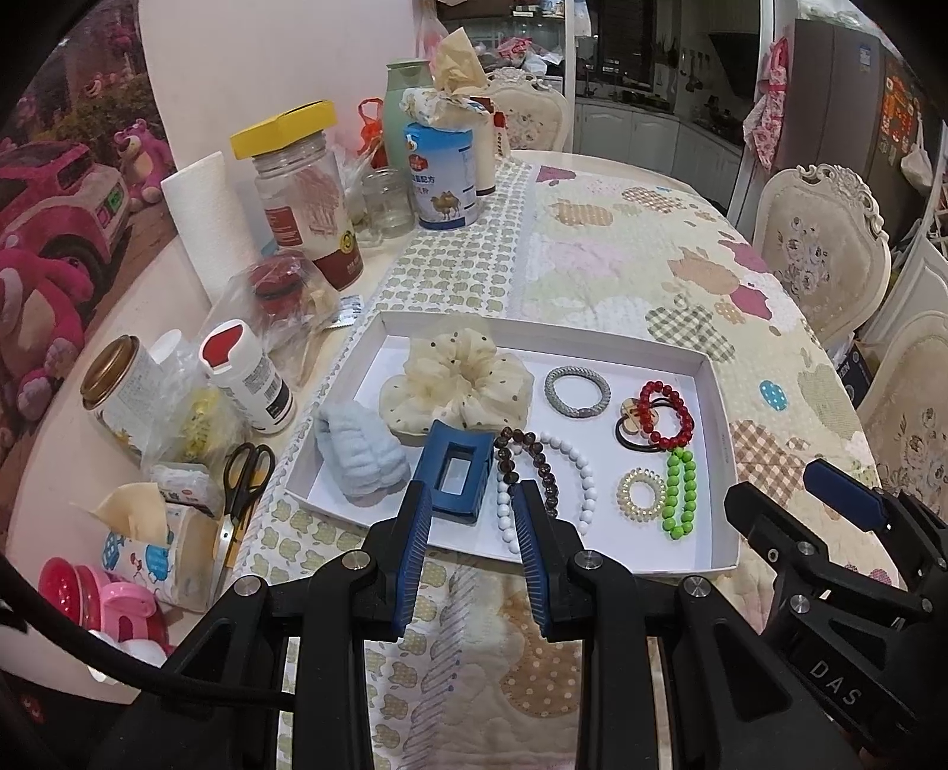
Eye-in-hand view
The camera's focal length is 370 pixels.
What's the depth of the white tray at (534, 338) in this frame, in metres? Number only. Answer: 0.346
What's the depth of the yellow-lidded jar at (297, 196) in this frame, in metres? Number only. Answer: 0.337
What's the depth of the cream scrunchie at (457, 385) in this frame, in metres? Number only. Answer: 0.296
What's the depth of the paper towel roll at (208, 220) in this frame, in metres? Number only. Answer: 0.287
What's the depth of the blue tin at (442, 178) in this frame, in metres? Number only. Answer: 0.462
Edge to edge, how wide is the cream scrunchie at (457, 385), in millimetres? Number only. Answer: 120
